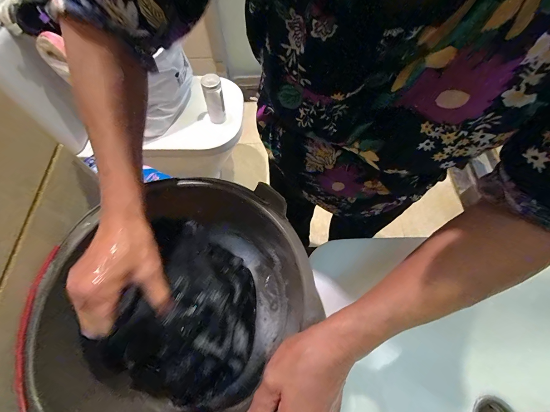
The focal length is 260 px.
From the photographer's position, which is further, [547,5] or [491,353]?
[491,353]

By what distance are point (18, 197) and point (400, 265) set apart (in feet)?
3.367

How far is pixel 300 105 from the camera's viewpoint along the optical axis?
0.250 meters

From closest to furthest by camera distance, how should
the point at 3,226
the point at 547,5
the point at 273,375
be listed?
the point at 547,5
the point at 273,375
the point at 3,226

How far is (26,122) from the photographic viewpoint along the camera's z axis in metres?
0.752

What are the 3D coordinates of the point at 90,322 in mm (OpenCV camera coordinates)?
(-157, 99, 225)

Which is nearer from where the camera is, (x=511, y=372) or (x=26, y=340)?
(x=26, y=340)

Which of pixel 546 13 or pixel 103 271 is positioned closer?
pixel 546 13

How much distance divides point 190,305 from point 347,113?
0.242 m

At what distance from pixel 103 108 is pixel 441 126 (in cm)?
28.2

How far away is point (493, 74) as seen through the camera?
166mm

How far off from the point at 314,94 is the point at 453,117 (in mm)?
110

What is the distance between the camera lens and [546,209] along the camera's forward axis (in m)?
0.197

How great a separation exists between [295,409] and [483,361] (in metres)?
0.379

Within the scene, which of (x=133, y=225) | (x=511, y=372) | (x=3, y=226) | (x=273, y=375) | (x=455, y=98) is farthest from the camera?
(x=3, y=226)

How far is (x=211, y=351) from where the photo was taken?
29.1 centimetres

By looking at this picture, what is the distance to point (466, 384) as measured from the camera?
0.402 m

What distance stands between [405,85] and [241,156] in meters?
1.306

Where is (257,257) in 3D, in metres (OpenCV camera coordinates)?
(-0.026, 0.078, 0.398)

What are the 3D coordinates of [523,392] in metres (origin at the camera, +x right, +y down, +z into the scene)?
(0.359, 0.269, 0.381)

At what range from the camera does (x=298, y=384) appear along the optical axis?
0.203 meters

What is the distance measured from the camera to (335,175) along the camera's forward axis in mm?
369

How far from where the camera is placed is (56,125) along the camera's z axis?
2.762ft
